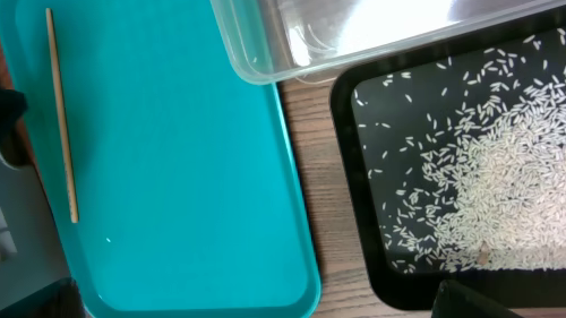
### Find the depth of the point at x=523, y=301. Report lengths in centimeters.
about 27cm

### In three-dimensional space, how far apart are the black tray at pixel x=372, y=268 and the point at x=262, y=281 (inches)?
about 4in

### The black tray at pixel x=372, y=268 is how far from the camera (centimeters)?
about 32cm

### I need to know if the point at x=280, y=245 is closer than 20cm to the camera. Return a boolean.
false

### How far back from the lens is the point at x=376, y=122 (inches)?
about 12in

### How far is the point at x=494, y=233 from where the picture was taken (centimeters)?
about 29cm

